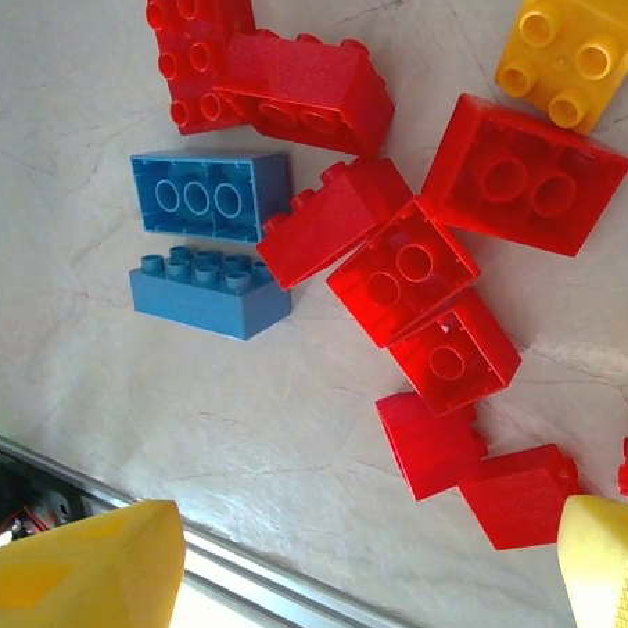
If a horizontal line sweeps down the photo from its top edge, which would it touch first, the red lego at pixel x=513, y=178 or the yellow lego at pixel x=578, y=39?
the yellow lego
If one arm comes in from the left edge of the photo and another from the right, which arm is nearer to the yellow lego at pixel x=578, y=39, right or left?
right
